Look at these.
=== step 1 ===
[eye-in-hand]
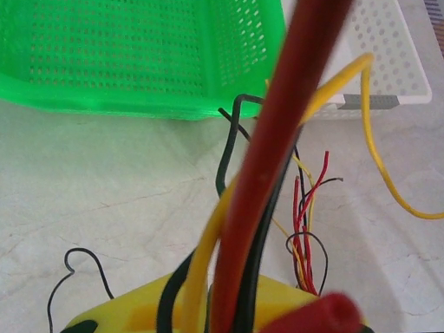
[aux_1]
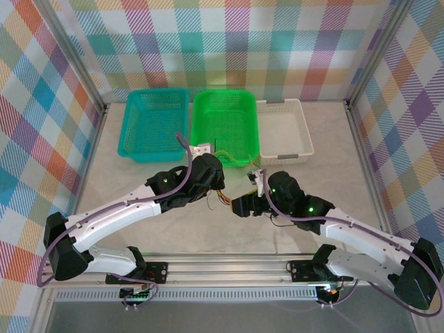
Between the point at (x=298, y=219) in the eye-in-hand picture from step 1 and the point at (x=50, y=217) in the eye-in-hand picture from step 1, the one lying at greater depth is the point at (x=298, y=219) in the eye-in-hand picture from step 1.
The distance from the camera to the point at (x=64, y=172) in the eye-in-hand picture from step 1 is 0.290 m.
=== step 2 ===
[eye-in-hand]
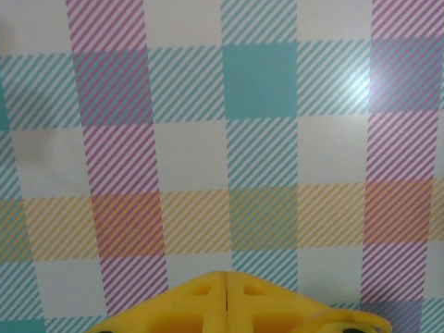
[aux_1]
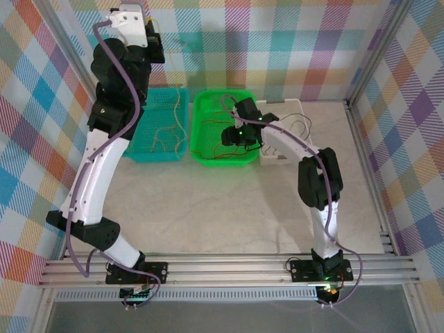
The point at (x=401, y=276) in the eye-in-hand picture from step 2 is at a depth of 0.495 m.
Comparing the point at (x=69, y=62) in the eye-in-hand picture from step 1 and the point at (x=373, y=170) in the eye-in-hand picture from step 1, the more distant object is the point at (x=373, y=170) in the eye-in-hand picture from step 1.
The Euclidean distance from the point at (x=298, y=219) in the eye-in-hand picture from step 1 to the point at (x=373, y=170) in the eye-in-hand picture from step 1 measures 0.149 m.
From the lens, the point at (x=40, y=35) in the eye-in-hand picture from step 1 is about 0.309 m away.
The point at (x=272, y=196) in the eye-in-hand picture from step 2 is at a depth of 0.464 m.
